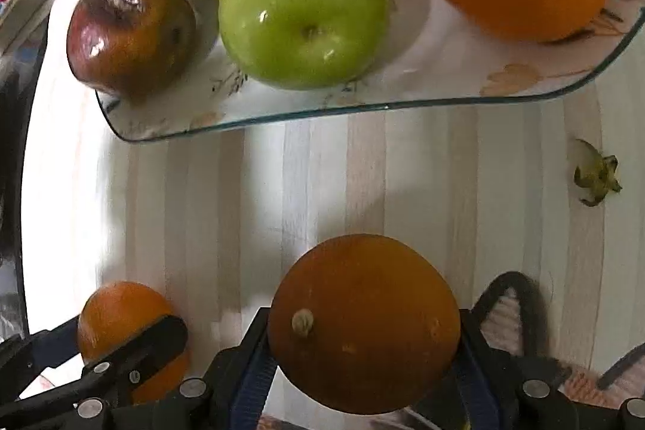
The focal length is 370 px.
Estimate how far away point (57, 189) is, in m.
0.22
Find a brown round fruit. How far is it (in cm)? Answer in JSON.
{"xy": [364, 318], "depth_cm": 8.5}
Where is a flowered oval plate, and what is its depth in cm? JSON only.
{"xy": [433, 60], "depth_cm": 11.9}
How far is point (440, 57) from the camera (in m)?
0.12
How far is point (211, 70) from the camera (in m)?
0.15
